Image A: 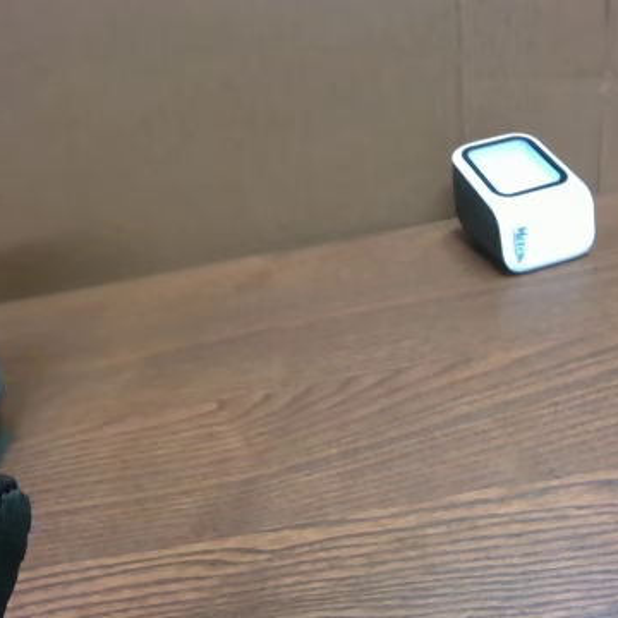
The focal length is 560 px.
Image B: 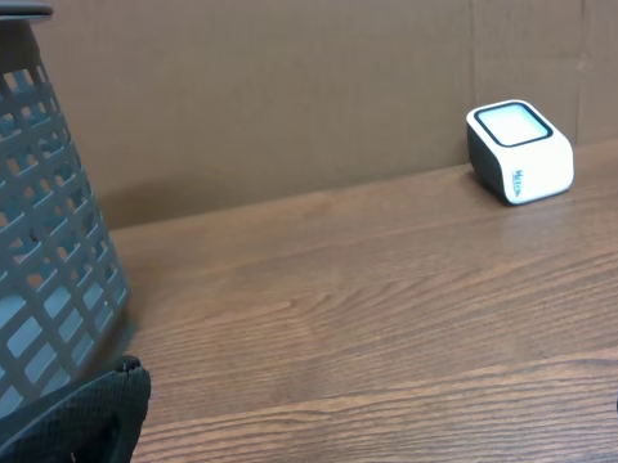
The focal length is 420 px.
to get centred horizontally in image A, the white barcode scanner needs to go left.
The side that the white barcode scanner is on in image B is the right.
